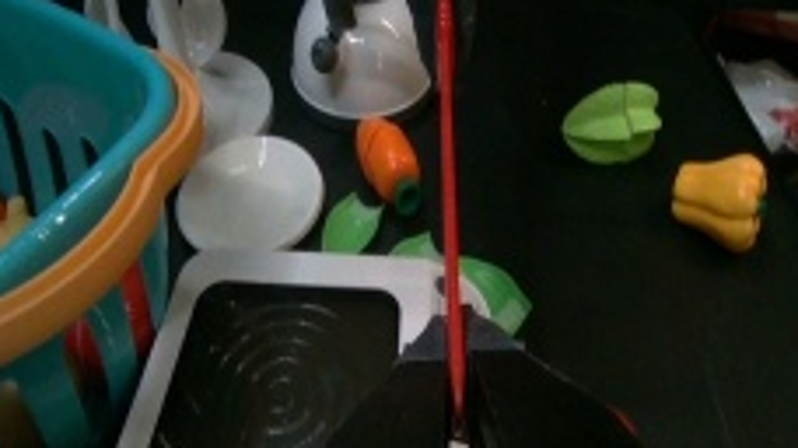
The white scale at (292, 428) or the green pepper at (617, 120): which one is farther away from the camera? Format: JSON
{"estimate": "green pepper"}
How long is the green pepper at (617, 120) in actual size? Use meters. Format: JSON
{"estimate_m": 0.074}
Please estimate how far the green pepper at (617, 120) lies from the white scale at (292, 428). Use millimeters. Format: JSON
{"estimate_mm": 302}
